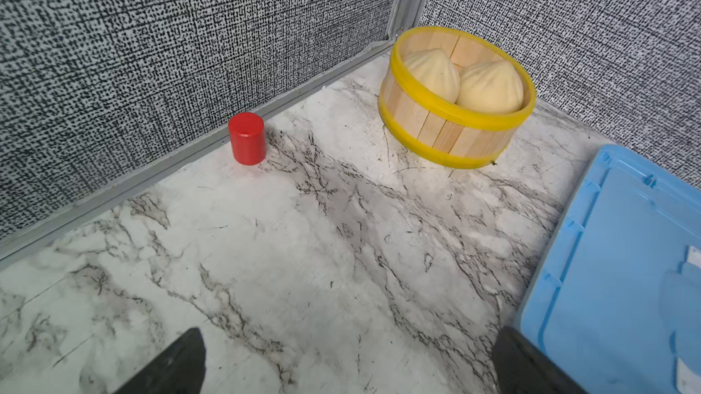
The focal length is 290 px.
Input: Of the red cup and the yellow steamer basket at pixel column 459, row 137, which is smaller once you account for perspective?
[A] the red cup
[B] the yellow steamer basket
Output: A
Input: Going by the image alone, is the red cup on the right or the left of the blue lid?
[A] right
[B] left
Output: B
Input: Seen from the wrist camera, is moving the yellow steamer basket at pixel column 459, row 137 toward the red cup a move to the right or to the left?
[A] left
[B] right
Output: A
Input: If someone slid the yellow steamer basket at pixel column 459, row 137 over to the blue lid, would it travel up or down in the frame?
[A] down
[B] up
Output: A
Input: in the photo, does the blue lid have to go down or up to get to the red cup?
[A] up
[B] down
Output: A
